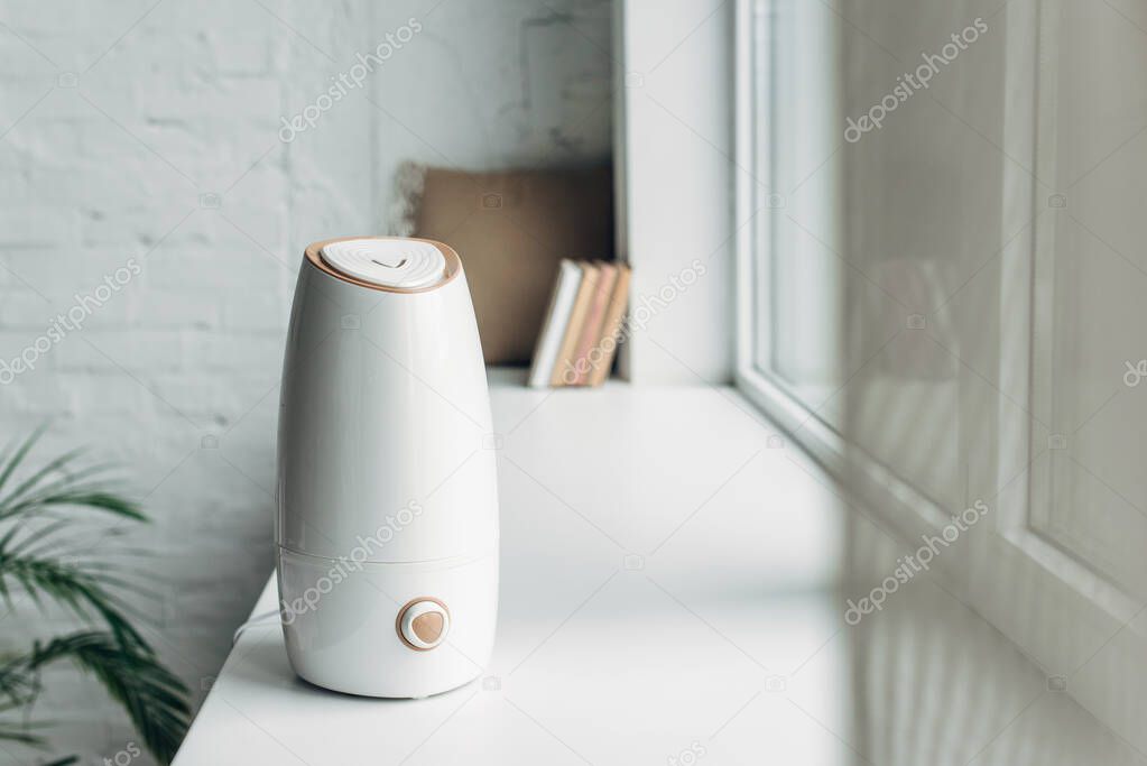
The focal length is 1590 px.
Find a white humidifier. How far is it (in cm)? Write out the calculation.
Location: (386, 471)
Edge pixels: (379, 238), (392, 695)
Size in pixels = sqrt((392 - 379)^2 + (695 - 238)^2) = 457 px
Physical size: about 32.8 cm
Distance = focal length * physical size / size in pixels = 1590 * 32.8 / 457 = 114.1 cm
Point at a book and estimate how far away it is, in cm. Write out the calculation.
Location: (555, 323)
Edge pixels: (536, 388), (572, 261)
Size in pixels = sqrt((572 - 536)^2 + (388 - 261)^2) = 132 px
Physical size: about 20.2 cm
Distance = focal length * physical size / size in pixels = 1590 * 20.2 / 132 = 243.3 cm
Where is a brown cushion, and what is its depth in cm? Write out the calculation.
Location: (517, 242)
Edge pixels: (486, 359), (552, 171)
Size in pixels = sqrt((552 - 486)^2 + (359 - 171)^2) = 199 px
Physical size: about 34.0 cm
Distance = focal length * physical size / size in pixels = 1590 * 34.0 / 199 = 271.7 cm
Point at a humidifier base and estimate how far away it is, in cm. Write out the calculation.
Location: (388, 621)
Edge pixels: (283, 619), (493, 626)
Size in pixels = sqrt((493 - 283)^2 + (626 - 619)^2) = 210 px
Physical size: about 15.3 cm
Distance = focal length * physical size / size in pixels = 1590 * 15.3 / 210 = 115.8 cm
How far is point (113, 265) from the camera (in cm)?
269.0
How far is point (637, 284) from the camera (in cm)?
250.7
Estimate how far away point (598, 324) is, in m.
2.48
